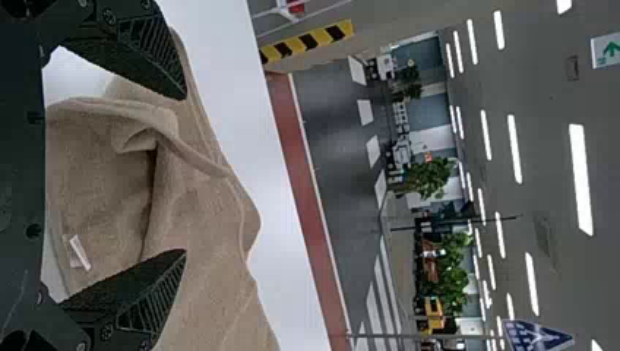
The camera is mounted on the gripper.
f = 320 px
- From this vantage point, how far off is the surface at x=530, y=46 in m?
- 4.33 metres
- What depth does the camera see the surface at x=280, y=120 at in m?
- 2.76 metres
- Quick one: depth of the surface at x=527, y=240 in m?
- 5.79 metres
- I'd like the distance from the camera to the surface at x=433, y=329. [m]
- 7.99 metres
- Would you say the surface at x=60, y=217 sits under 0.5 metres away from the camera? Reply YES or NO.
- YES
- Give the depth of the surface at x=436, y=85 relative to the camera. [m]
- 8.38 metres
